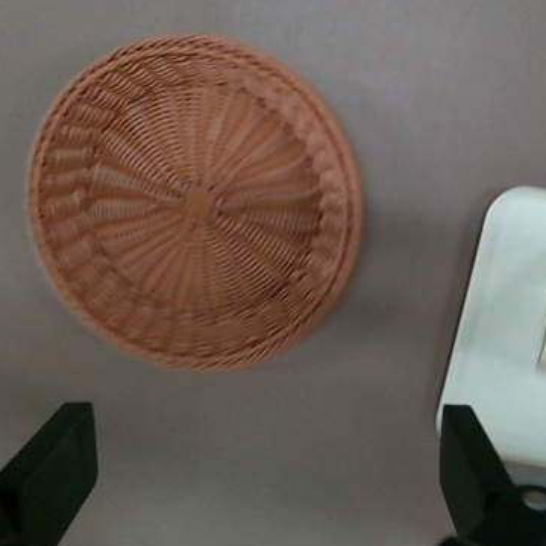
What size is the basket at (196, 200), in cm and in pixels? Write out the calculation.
Actual span ≈ 29.0 cm
Edge pixels: (194, 35), (194, 369)
Span in pixels = 369 - 35 = 334 px
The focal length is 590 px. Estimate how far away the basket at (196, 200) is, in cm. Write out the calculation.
Distance from the camera = focal length × actual span / span in pixels = 590 × 29.0 / 334 = 51.2 cm
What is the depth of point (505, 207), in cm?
54.3
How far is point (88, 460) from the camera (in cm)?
14.7
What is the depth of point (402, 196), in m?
0.55
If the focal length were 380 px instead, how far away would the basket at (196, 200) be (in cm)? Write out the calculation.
Distance from the camera = focal length × actual span / span in pixels = 380 × 29.0 / 334 = 33.0 cm
